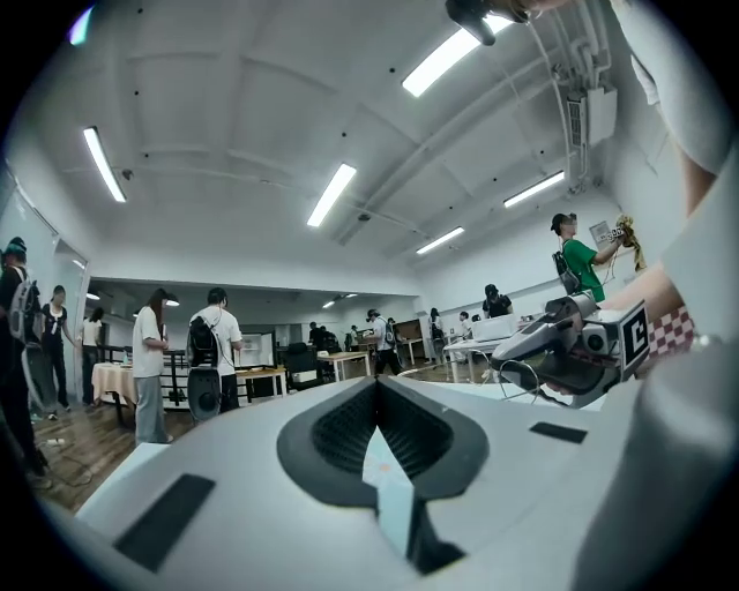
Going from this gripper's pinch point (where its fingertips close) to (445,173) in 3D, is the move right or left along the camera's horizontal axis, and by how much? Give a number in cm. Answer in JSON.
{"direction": "right", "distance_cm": 132.4}

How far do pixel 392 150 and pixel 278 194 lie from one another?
2.137m

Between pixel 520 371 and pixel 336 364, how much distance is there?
3119 mm

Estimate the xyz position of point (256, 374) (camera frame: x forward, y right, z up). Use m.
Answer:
(1.620, -1.289, -0.917)

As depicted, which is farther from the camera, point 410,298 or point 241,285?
point 410,298

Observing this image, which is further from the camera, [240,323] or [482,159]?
[240,323]

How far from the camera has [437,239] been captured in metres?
3.883

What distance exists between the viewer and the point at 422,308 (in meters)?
5.482

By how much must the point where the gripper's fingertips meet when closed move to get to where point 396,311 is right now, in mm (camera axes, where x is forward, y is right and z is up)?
(5940, 817, -609)

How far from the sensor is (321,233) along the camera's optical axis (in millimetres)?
4000

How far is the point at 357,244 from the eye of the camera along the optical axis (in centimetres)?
458.8

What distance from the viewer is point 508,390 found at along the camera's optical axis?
0.500m

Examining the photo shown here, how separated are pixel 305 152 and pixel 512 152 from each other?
3.605 meters

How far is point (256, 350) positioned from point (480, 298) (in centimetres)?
503.7

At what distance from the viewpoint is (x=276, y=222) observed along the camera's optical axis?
335.2 centimetres

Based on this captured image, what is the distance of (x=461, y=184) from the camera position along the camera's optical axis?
9.574 feet

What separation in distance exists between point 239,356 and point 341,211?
3.182 metres

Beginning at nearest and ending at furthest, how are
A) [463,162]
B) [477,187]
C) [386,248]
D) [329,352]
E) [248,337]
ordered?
[248,337] < [463,162] < [477,187] < [329,352] < [386,248]

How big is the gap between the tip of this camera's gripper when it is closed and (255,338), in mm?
2641

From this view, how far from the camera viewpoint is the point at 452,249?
196.88 inches

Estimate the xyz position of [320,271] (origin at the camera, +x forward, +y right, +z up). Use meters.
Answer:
(3.838, -1.194, 0.464)

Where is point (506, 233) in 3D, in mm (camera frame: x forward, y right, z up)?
(3857, 3547, 1563)

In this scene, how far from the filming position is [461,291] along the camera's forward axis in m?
4.681

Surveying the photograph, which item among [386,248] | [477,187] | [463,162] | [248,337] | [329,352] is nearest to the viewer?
[248,337]

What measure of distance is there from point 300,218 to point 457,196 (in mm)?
3439

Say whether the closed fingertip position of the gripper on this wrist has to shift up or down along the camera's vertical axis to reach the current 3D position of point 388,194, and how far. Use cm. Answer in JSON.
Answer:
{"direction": "up", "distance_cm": 192.3}

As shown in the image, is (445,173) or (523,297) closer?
(445,173)
